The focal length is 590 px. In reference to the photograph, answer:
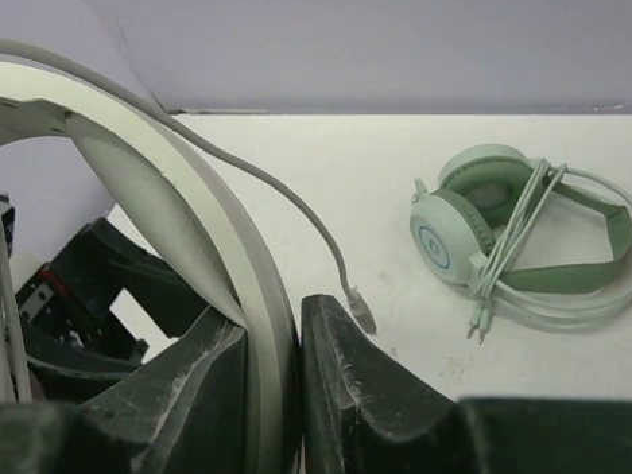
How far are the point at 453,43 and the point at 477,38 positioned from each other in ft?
0.10

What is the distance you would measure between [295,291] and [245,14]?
379mm

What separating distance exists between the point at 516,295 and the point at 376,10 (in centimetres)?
37.6

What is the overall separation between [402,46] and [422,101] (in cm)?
9.5

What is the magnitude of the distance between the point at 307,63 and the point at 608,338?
51.4 cm

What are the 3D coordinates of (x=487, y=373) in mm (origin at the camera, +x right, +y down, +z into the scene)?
(166, 133, 579)

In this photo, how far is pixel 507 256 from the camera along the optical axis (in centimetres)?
57.0

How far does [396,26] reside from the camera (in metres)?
0.71

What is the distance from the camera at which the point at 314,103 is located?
0.89m

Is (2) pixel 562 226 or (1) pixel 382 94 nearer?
(2) pixel 562 226

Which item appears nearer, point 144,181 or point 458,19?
point 144,181

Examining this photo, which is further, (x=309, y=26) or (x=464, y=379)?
(x=309, y=26)

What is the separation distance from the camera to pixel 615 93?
27.16 inches

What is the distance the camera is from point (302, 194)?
0.80 metres

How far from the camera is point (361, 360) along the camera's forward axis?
9.6 cm

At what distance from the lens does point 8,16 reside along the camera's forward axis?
2.529 feet

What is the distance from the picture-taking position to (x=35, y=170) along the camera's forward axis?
32.90 inches

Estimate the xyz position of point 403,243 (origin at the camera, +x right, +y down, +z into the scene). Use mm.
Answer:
(103, 7, 702)

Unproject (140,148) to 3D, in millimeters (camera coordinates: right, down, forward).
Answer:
(-38, -19, 125)

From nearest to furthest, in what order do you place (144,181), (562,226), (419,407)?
(419,407)
(144,181)
(562,226)

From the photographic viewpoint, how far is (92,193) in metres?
0.93

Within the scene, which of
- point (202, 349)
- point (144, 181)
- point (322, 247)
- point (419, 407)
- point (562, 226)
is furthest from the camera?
point (322, 247)

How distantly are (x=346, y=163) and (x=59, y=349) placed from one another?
56.0 centimetres
